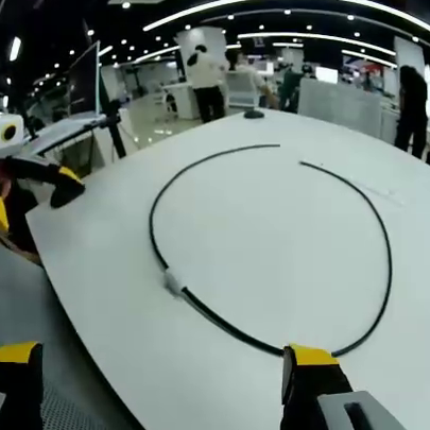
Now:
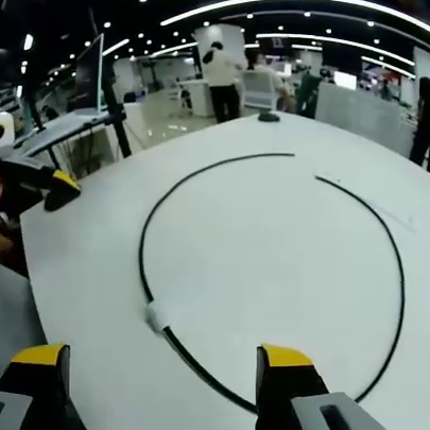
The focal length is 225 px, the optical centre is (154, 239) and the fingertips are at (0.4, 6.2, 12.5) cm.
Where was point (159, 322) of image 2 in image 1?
[177, 285]
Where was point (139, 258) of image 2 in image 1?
[150, 236]
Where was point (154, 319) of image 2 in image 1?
[173, 283]
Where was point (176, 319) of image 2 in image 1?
[191, 282]
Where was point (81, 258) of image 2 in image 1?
[91, 247]
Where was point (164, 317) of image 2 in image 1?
[181, 281]
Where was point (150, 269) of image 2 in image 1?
[161, 243]
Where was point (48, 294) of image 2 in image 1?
[65, 278]
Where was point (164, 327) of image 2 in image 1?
[182, 288]
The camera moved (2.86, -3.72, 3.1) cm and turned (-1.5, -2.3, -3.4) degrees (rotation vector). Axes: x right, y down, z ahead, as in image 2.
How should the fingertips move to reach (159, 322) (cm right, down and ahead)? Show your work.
In image 1: (177, 285)
Lens distortion: too large to triangulate
Depth by eye ≈ 21.7 cm
Right of the camera ≈ 0.5 cm
Down from the camera ≈ 8.4 cm
From the fingertips = (right, down, depth) − fingertips = (0.5, 8.4, 21.7) − (0.4, 6.2, 12.5) = (0.1, 2.2, 9.2) cm
If I closed now, would that point be between the fingertips? no
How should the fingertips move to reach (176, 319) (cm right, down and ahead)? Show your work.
In image 1: (191, 282)
Lens distortion: small
With the camera's turn undone = (191, 282) rotated by (1.5, 2.3, 3.4) degrees = (198, 279)
Shift in y = 279 − 319 = -40 px
Pixels from centre = 279 − 239 = 40 px
Depth = (focal length × move down − pixels from centre × move ahead) / shift = (225 × (-3.72) − 40 × 3.1) / (-40) = (-837 − 124) / (-40) = -961 / (-40) = 24.0 cm
Right of the camera ≈ 2.5 cm
Down from the camera ≈ 8.9 cm
From the fingertips = (right, down, depth) − fingertips = (2.5, 8.9, 24.0) − (0.4, 6.2, 12.5) = (2.1, 2.7, 11.5) cm
If I closed now, would that point be between the fingertips? no
